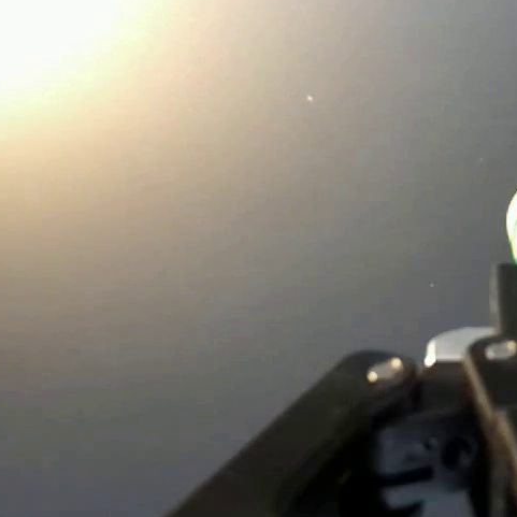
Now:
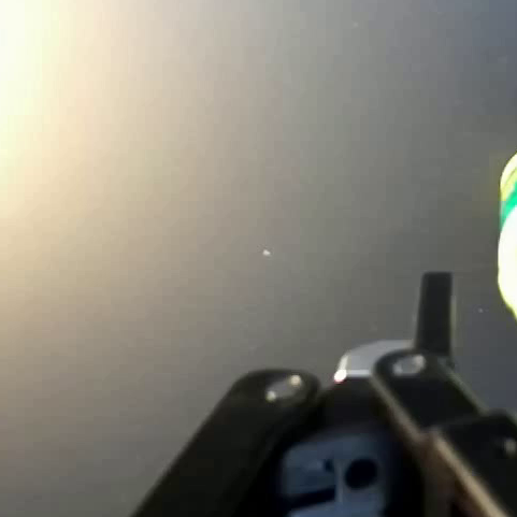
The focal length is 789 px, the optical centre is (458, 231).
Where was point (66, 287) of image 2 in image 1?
[147, 115]
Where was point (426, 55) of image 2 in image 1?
out of view
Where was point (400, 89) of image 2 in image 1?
out of view
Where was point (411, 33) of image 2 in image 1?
out of view
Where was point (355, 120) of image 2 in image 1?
out of view
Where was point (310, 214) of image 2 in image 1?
[347, 68]
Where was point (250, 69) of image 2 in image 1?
out of view
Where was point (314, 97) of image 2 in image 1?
out of view
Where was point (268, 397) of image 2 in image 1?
on the gripper
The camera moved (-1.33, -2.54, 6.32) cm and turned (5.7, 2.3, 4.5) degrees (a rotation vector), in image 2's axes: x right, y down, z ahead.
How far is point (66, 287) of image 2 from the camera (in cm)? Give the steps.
Match in image 1: (147, 115)
Lens distortion: small
Corrected for the turn = (147, 115) rotated by (-5.7, -2.3, -4.5) degrees = (107, 219)
Disparity in y = 219 − 287 = -68 px
Pixels from centre = 219 − 231 = -12 px
Depth = (focal length × move down − pixels from centre × move ahead) ÷ disparity = (789 × (-2.54) − (-12) × 6.32) ÷ (-68) = (-2004.06 − (-75.84)) ÷ (-68) = -1928.22 ÷ (-68) = 28.4 cm
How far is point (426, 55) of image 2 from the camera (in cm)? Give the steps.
Match in image 1: out of view, so can't triangulate
Depth by eye ≈ 26.6 cm
